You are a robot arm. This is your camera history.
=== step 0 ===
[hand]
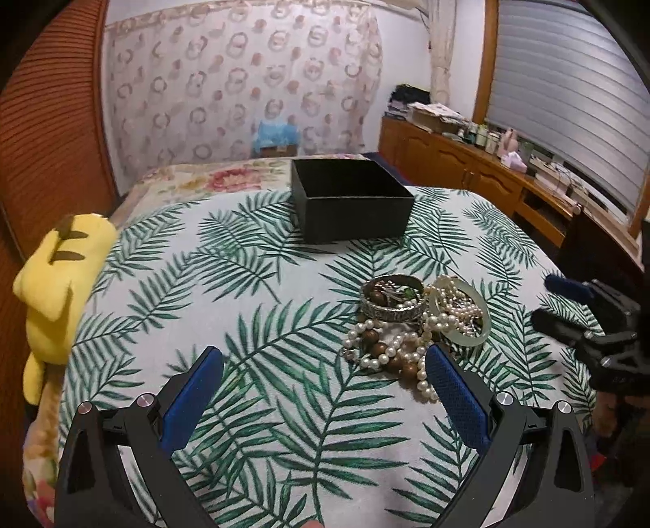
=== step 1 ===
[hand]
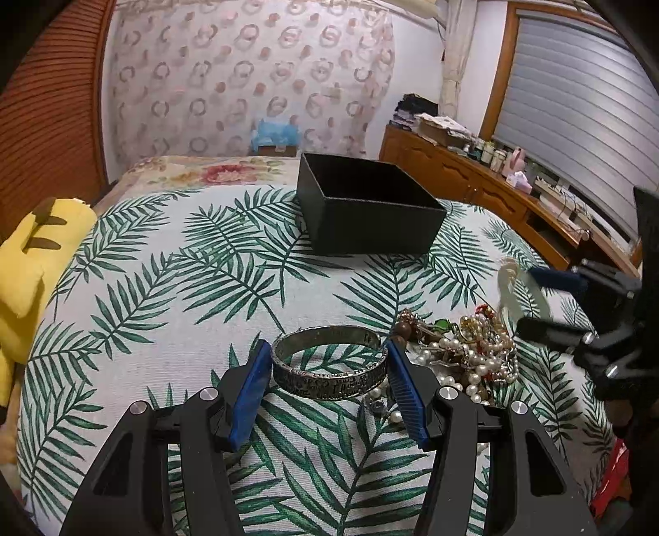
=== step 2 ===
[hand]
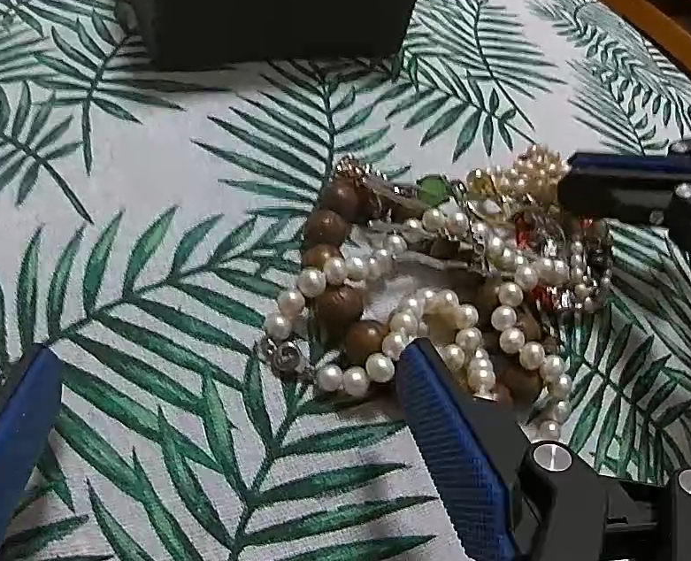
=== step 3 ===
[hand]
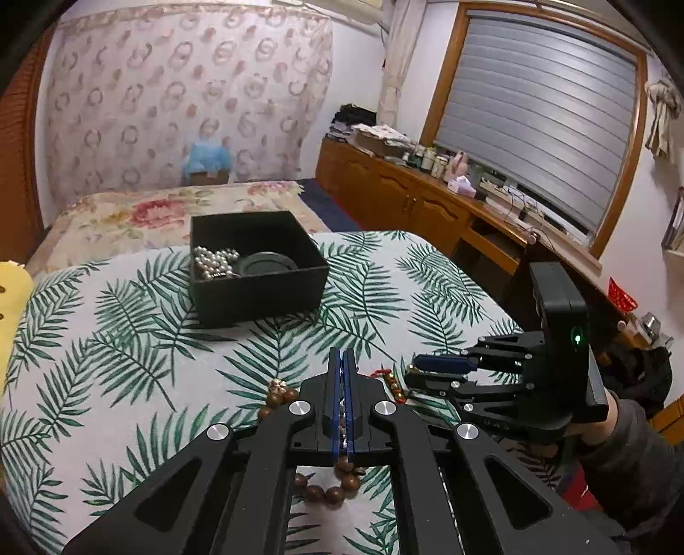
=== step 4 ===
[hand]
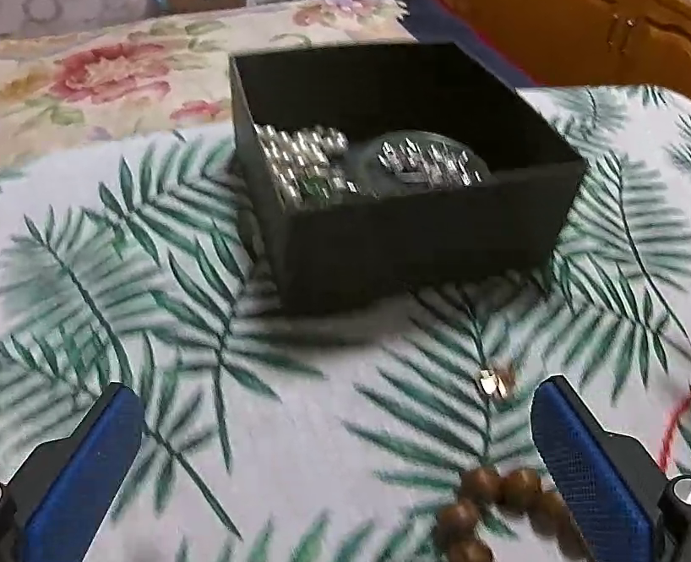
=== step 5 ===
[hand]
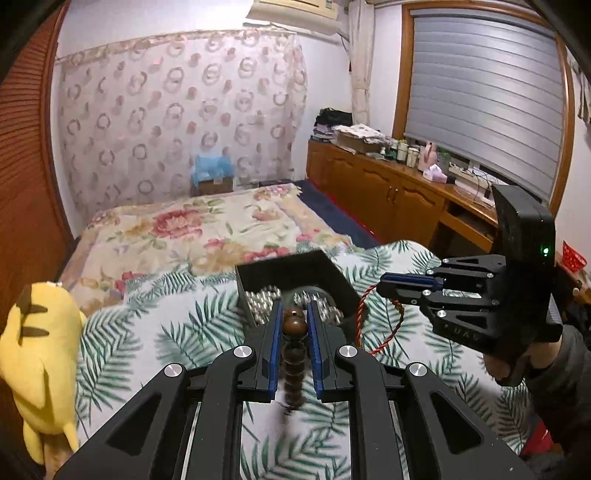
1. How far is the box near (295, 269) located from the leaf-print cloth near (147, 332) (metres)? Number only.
0.23
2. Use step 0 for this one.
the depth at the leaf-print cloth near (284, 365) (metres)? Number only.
0.17
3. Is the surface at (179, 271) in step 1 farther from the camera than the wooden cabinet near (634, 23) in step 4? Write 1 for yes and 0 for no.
0
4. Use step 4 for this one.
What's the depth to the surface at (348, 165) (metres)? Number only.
0.27
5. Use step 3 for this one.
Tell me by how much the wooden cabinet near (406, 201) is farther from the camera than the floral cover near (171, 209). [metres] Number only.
0.58
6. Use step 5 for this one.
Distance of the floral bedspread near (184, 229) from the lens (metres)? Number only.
0.97
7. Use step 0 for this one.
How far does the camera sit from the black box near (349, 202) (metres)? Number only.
0.25
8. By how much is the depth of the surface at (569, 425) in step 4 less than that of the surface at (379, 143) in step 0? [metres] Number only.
2.02
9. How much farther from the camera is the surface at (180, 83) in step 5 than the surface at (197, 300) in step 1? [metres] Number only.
1.12
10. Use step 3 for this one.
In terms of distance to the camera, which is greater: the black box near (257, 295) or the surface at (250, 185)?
surface at (250, 185)
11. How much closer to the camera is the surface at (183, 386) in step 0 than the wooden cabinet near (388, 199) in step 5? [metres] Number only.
1.41
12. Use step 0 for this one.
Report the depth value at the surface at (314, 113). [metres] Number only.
1.79
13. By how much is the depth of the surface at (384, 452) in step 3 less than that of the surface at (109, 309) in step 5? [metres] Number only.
0.19
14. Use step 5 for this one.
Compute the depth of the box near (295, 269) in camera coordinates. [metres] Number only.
0.33
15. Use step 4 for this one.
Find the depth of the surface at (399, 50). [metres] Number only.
0.26
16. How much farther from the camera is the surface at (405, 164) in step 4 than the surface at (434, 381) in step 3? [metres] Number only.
0.06
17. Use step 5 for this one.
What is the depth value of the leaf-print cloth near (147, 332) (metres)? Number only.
0.24
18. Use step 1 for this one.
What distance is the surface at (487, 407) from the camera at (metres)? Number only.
0.07
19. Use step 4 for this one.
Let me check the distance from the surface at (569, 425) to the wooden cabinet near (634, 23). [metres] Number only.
1.51
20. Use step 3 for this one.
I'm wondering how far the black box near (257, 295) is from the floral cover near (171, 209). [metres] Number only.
1.02
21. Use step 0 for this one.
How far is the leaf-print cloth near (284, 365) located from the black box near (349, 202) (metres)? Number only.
0.17
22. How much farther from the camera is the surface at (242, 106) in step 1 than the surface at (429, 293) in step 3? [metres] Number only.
1.16
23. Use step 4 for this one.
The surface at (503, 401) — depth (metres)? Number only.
0.18
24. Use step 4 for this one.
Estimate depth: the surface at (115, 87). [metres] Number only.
0.91
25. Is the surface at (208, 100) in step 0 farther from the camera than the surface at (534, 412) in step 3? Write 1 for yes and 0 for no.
1
